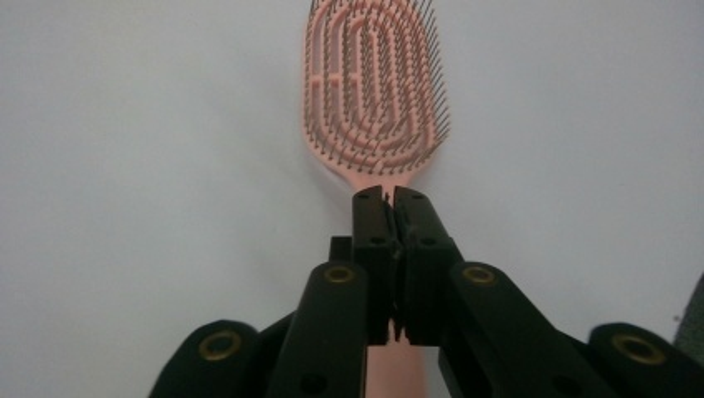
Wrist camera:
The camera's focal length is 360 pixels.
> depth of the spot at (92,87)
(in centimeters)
17.7
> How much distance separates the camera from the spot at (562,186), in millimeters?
200
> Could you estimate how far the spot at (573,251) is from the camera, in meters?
0.189
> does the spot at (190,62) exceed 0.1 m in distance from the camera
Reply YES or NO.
YES
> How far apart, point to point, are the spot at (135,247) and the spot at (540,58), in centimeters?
24.9
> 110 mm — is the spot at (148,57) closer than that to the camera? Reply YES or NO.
NO
